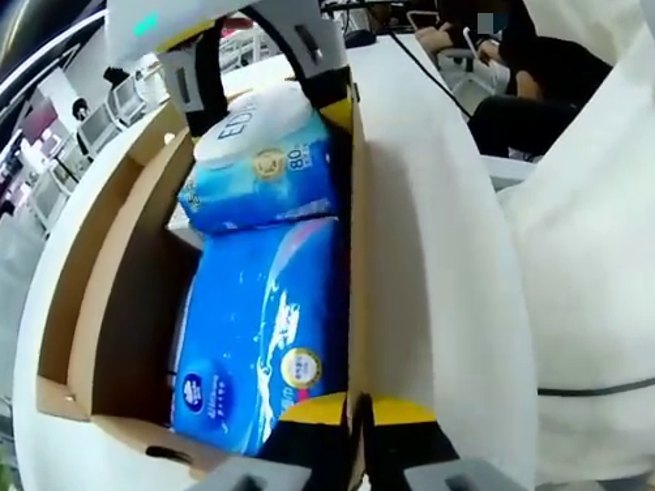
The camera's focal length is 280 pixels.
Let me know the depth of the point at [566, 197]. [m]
About 0.154 m.
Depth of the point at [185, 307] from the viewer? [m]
About 0.186 m.
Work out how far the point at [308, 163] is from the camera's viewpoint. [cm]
About 13.2 cm.
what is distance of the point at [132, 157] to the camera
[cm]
About 29.6 cm.
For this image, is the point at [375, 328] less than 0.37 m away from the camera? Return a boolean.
True
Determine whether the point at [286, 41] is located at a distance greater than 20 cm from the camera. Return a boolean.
False
